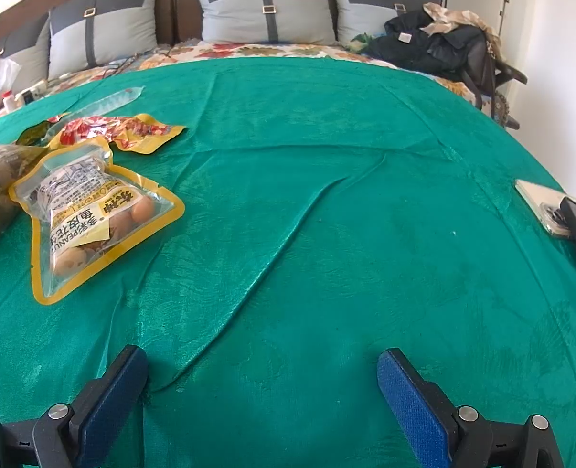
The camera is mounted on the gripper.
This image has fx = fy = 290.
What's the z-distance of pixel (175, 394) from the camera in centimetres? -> Around 9.5 cm
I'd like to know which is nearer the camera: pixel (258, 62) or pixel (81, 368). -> Pixel (81, 368)
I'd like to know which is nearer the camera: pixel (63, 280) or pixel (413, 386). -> Pixel (413, 386)
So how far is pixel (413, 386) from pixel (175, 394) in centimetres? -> Around 8.7 cm
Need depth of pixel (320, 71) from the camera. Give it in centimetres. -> Around 41.6 cm
